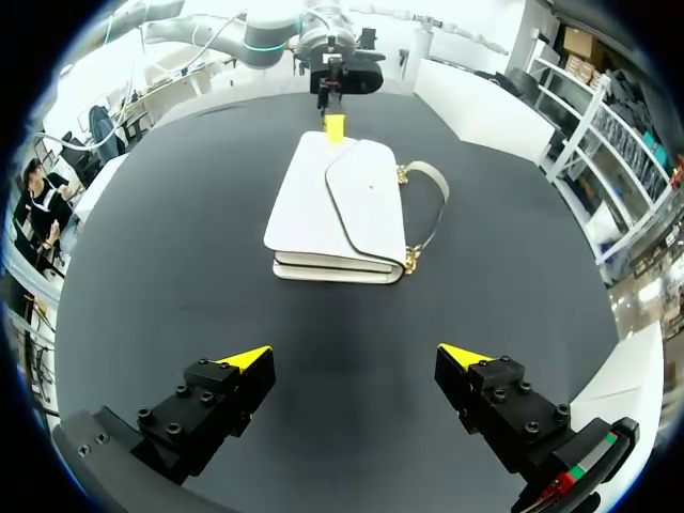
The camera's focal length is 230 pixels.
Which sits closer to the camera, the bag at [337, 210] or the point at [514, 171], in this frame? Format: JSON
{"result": "bag at [337, 210]"}
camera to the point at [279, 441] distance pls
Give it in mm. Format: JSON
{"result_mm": 154}
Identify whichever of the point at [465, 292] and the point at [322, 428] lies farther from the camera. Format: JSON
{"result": "point at [465, 292]"}
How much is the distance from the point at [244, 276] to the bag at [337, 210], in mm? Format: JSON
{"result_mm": 127}
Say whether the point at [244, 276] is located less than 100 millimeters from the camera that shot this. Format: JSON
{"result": false}
